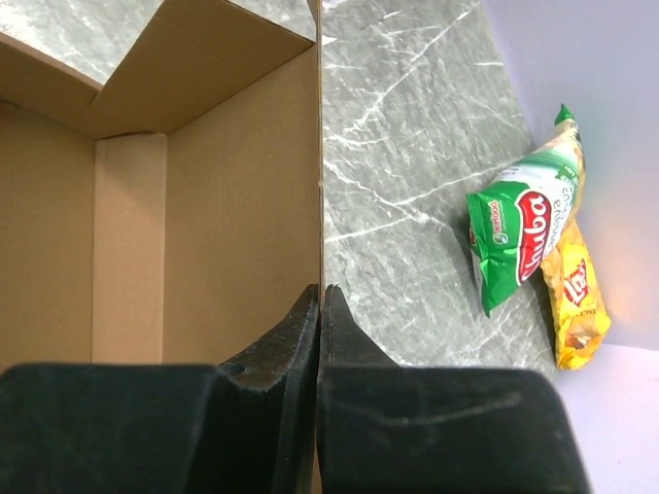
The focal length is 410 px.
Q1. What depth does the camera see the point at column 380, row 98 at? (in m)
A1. 0.472

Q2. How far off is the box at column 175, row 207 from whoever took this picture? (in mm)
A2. 285

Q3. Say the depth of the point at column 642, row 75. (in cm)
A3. 49.7

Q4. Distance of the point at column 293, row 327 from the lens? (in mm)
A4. 101

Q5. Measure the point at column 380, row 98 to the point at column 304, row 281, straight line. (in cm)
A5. 35.1

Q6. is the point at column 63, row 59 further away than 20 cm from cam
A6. Yes.

